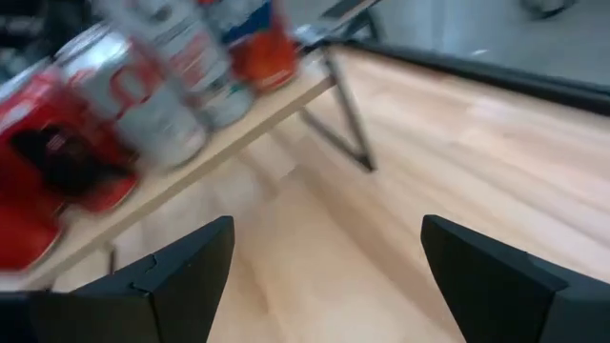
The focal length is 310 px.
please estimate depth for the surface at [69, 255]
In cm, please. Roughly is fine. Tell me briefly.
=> It's 29 centimetres away.
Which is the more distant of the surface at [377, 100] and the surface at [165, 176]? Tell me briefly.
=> The surface at [377, 100] sits farther back.
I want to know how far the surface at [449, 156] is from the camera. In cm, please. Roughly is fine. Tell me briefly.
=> Estimated at 37 centimetres.
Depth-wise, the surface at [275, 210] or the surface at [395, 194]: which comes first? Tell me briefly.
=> The surface at [395, 194], I think.
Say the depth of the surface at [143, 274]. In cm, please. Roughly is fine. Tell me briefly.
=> Around 6 centimetres.
